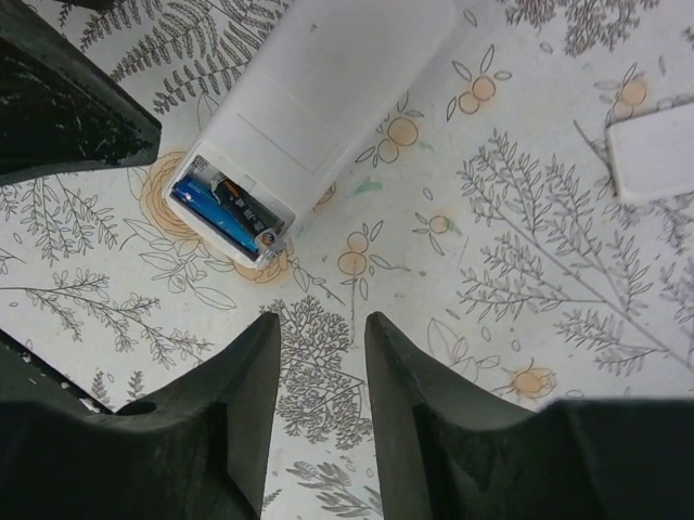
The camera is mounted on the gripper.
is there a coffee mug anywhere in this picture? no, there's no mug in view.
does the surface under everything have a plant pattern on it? yes, it's covered with printed leaves, branches and flowers.
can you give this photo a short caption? a gripper hovers over a white device with its battery compartment open on a botanical-print surface.
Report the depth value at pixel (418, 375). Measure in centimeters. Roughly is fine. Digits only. 9
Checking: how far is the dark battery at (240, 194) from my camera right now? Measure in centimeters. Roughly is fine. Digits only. 19
